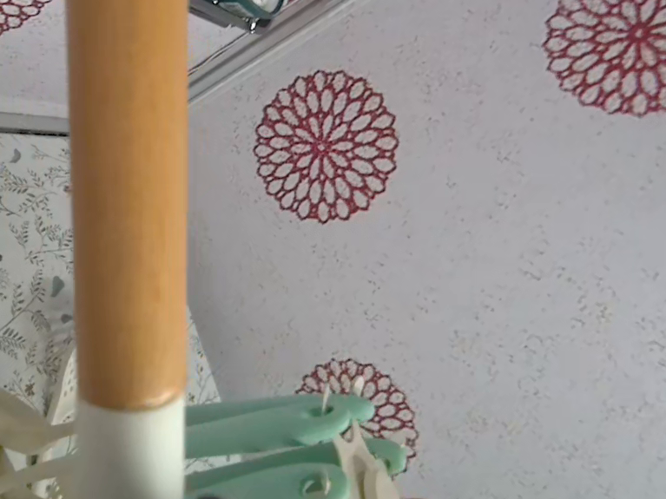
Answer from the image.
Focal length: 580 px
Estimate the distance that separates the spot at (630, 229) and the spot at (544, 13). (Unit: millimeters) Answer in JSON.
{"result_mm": 247}
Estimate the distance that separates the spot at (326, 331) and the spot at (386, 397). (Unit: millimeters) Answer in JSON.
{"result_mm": 114}
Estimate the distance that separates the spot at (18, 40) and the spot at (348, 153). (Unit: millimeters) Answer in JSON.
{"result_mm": 482}
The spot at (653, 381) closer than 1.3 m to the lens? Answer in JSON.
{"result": true}
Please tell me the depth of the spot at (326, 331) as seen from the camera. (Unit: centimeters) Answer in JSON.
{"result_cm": 92.3}
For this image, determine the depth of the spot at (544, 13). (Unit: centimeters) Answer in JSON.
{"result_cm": 78.3}
